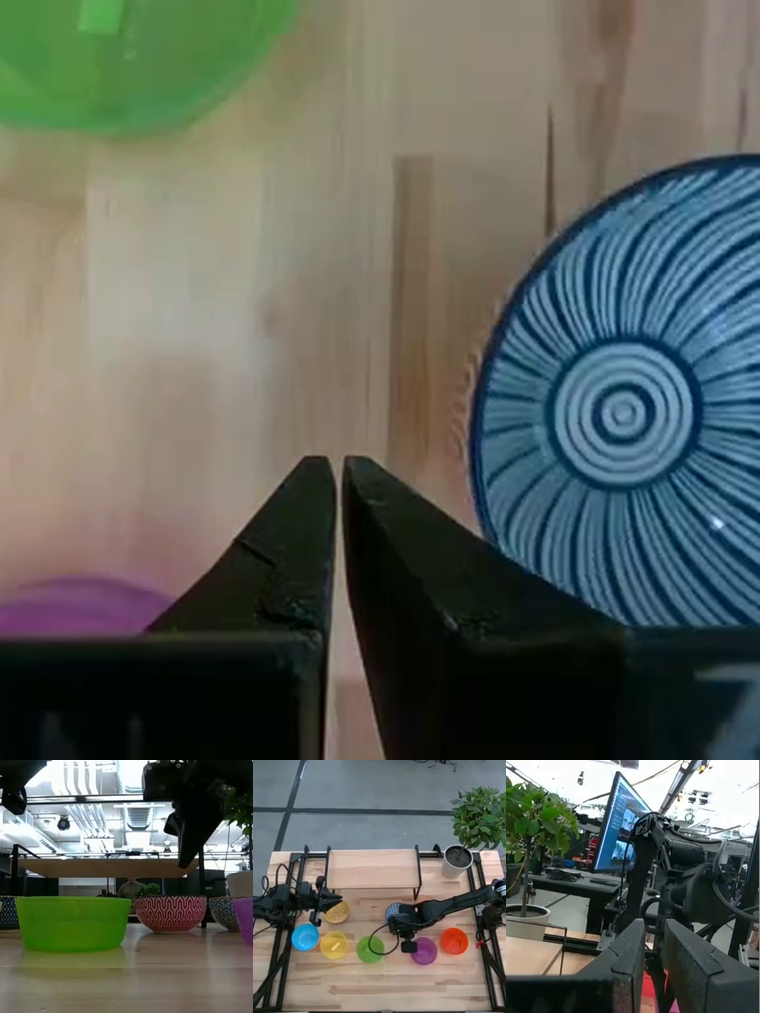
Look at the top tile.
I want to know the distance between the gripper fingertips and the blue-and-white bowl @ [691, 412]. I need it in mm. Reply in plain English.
It's 136 millimeters.
